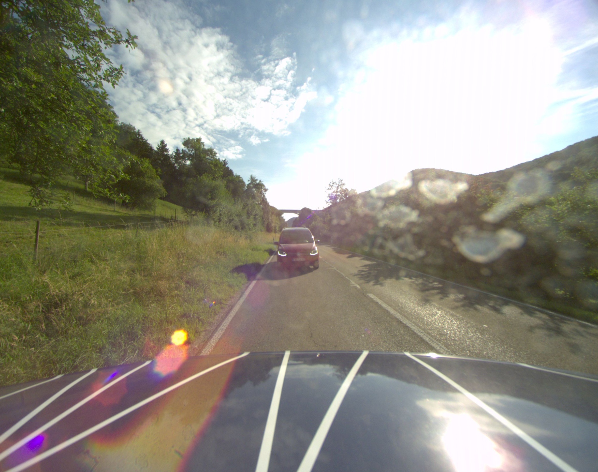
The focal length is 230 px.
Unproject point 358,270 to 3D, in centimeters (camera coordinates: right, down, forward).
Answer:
(241, 145, 975)

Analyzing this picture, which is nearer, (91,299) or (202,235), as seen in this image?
(91,299)

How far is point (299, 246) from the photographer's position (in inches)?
396

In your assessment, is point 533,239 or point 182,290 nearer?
point 182,290

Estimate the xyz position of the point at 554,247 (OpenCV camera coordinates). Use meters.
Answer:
(8.15, 0.35, 7.83)

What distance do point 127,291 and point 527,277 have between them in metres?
12.8

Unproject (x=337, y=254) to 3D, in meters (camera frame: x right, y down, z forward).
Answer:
(2.71, 1.32, 16.70)

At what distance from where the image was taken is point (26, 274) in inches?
187

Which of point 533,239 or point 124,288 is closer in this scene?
point 124,288

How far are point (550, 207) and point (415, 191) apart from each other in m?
6.51

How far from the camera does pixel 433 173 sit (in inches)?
584

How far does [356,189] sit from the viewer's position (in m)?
53.2

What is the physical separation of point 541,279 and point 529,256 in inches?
63.0

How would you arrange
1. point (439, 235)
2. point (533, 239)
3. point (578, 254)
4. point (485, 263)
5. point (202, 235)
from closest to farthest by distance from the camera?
point (578, 254), point (533, 239), point (485, 263), point (439, 235), point (202, 235)

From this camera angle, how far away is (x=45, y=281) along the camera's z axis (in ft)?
14.7

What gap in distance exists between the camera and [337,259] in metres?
13.8

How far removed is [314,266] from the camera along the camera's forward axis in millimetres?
9521

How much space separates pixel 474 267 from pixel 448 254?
418cm

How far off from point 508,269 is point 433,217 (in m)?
3.76

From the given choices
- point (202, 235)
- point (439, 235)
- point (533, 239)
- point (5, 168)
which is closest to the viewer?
point (5, 168)

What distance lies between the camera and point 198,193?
60.1ft

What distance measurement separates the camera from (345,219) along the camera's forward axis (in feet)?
117

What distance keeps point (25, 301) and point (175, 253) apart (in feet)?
17.9
